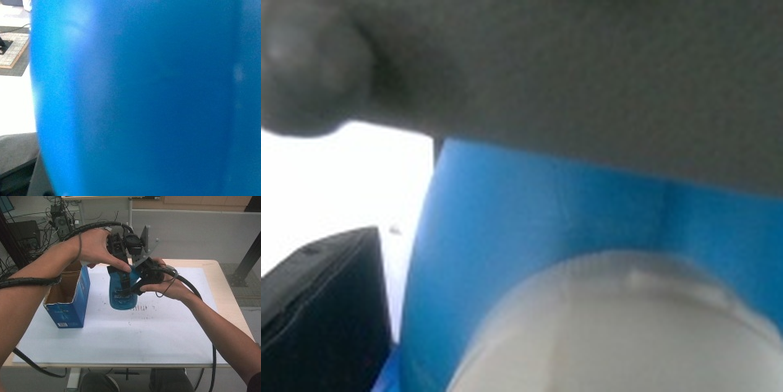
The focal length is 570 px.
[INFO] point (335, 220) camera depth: 0.390 meters
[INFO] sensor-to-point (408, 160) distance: 0.377 meters
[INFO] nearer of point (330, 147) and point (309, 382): Point (309, 382)
